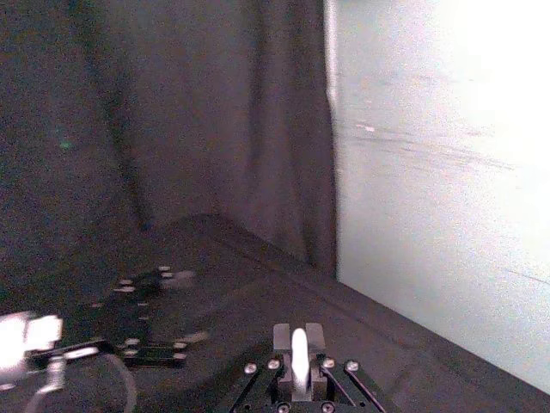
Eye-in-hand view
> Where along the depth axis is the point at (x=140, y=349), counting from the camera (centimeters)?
Estimated at 30.4 centimeters.
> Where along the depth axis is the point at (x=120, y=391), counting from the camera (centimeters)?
Estimated at 38.9 centimeters.
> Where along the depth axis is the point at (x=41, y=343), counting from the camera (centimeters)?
Estimated at 29.3 centimeters.
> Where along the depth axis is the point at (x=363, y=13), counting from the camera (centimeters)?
Estimated at 69.4 centimeters.
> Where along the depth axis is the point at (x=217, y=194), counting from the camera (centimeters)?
Estimated at 85.3 centimeters.
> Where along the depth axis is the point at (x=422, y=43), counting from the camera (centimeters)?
Estimated at 62.5 centimeters.
